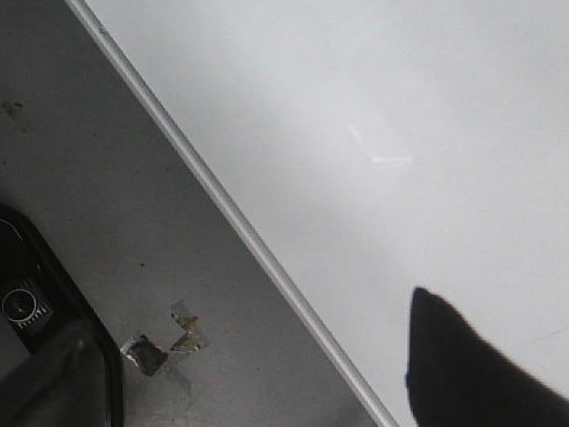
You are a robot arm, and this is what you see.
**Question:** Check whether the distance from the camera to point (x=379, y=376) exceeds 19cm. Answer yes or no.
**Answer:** yes

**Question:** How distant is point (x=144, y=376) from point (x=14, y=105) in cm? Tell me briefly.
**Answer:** Point (x=144, y=376) lies at a distance from point (x=14, y=105) of about 57.6cm.

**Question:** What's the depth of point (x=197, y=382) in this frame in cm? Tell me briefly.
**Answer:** The photo places point (x=197, y=382) at a depth of 109.0cm.

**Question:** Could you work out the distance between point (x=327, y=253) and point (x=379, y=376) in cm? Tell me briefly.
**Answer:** The distance separating point (x=327, y=253) and point (x=379, y=376) is roughly 10.0cm.

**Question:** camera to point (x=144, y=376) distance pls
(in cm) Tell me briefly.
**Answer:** The distance from the camera to point (x=144, y=376) is 107.3cm.

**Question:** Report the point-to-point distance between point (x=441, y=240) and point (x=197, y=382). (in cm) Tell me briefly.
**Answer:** Measured point to point, point (x=441, y=240) and point (x=197, y=382) are 83.0cm apart.

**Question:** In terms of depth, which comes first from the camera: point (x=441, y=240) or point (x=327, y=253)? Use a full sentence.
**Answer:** Weighing point (x=441, y=240) against point (x=327, y=253) for camera distance, the nearer is point (x=441, y=240).

